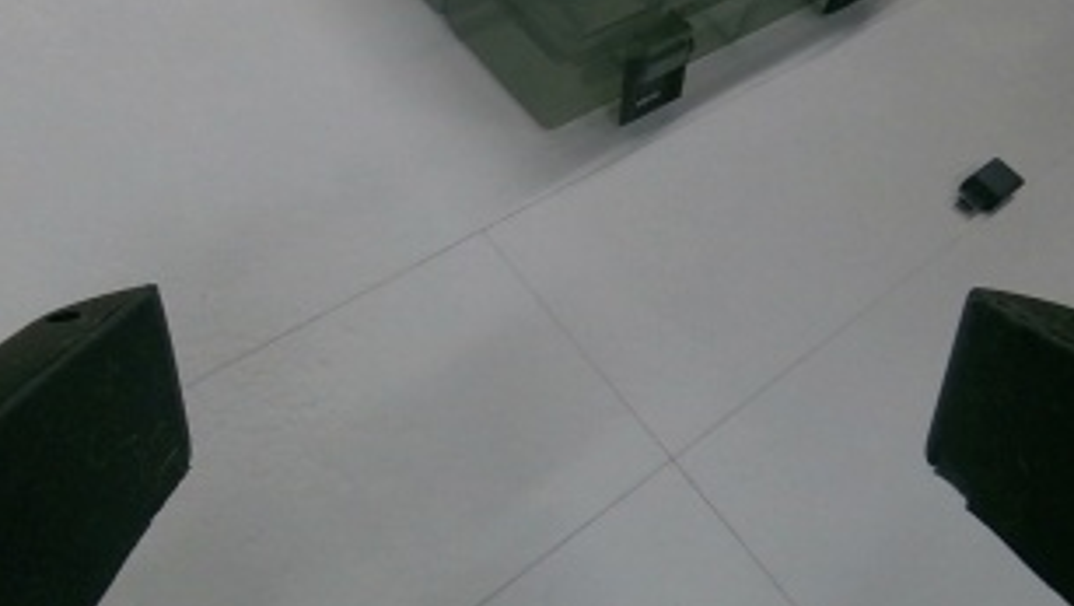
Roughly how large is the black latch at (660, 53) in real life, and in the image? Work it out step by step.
Actual size ≈ 3.3 cm
Edges: (643, 115), (672, 14)
Size in the image = √((672 − 643)² + (115 − 14)²) = 105 px
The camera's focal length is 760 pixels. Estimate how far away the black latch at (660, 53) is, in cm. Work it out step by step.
Distance from the camera = focal length × actual size / size in the image = 760 × 3.3 / 105 = 23.9 cm
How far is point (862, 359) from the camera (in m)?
0.241
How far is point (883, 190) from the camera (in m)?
0.275
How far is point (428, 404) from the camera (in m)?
0.213
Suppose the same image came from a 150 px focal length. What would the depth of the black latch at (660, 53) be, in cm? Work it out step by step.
Distance from the camera = focal length × actual size / size in the image = 150 × 3.3 / 105 = 4.7 cm
